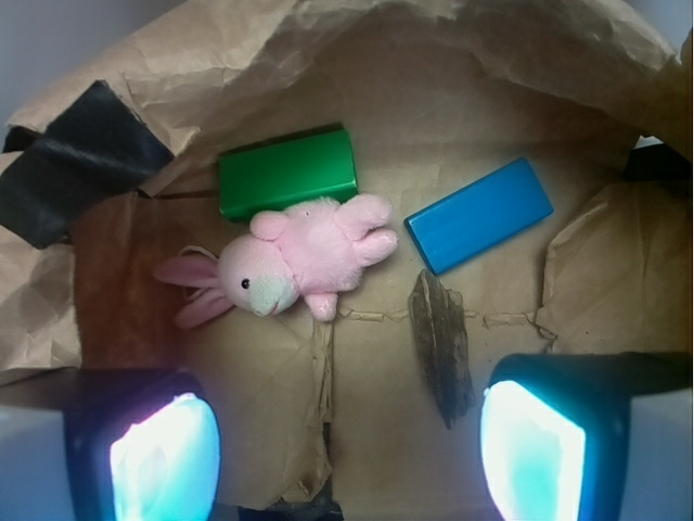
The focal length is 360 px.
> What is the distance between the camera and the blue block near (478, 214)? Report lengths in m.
Maybe 0.16 m.
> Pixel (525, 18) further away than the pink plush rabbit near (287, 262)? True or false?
False
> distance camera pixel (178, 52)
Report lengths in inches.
Looks like 3 in.
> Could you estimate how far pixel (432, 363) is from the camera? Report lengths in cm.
About 16 cm.
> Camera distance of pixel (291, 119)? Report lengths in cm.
Roughly 15 cm from the viewpoint.
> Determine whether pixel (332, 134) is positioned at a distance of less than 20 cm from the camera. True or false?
True
